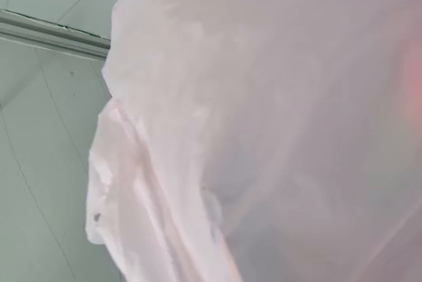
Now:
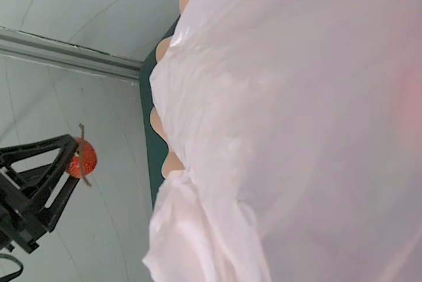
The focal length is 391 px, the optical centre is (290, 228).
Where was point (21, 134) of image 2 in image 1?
[7, 118]
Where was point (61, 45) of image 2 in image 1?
[49, 26]
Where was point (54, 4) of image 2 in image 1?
out of view
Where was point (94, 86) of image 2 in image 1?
[85, 69]
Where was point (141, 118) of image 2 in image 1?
hidden
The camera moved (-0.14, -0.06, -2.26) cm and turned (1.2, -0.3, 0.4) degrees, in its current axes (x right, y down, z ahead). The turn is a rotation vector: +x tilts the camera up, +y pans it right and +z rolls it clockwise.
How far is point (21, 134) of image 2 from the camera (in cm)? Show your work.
Match in image 1: (7, 118)
Lens distortion: small, but non-square pixels can throw off triangulation
Estimated depth ≈ 69.4 cm
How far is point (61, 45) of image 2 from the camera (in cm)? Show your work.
Match in image 1: (49, 26)
Lens distortion: small, but non-square pixels can throw off triangulation
Estimated depth ≈ 74.4 cm
